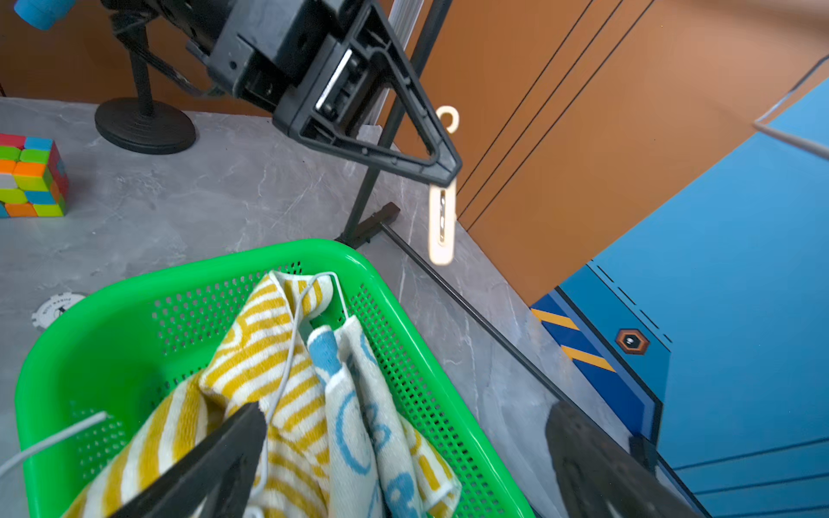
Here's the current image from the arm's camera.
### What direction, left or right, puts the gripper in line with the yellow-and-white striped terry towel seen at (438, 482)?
Right

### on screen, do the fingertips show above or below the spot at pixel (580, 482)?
Above

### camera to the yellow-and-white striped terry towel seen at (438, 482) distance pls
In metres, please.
0.262 m

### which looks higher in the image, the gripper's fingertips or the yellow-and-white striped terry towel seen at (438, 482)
The gripper's fingertips

